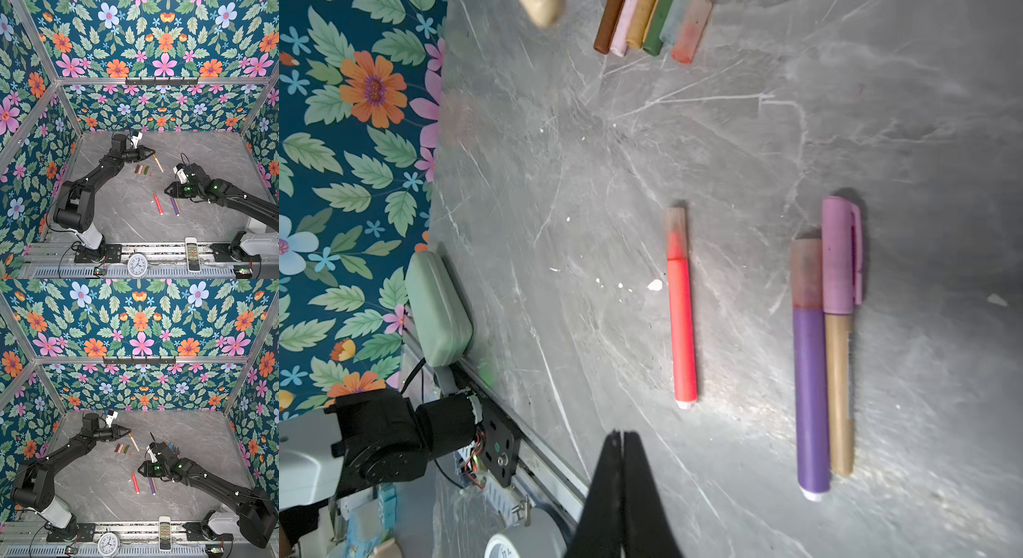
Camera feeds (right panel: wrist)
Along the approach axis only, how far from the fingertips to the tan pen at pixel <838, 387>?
~5.8 cm.
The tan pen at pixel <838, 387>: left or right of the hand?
Right.
